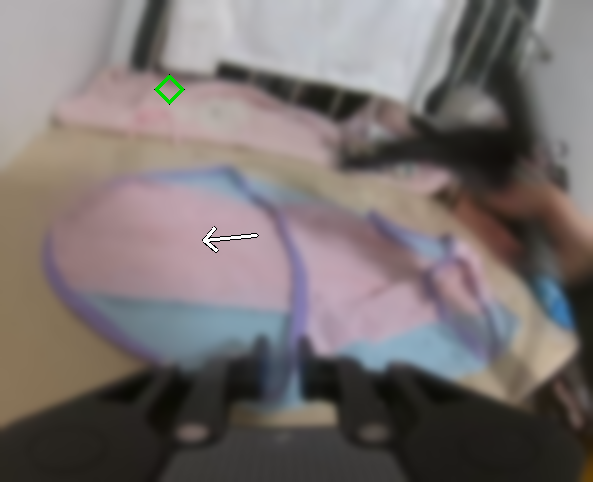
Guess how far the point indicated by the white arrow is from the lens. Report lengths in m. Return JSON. {"estimate_m": 0.254}
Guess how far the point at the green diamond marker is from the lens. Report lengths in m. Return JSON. {"estimate_m": 0.579}
